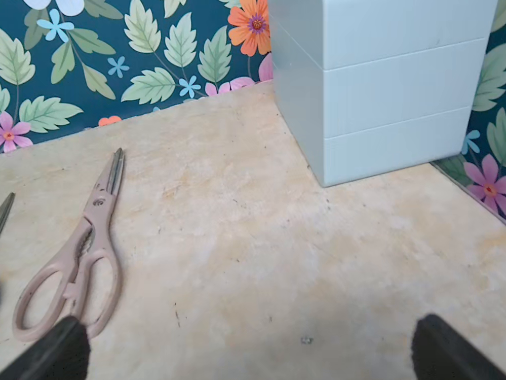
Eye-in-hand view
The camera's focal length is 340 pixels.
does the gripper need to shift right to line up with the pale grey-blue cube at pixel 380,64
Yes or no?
Yes
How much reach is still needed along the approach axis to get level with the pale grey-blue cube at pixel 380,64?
19.8 centimeters
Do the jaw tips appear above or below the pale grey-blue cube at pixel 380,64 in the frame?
Below
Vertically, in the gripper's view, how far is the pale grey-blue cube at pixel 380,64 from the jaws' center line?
Up: 2.1 centimeters
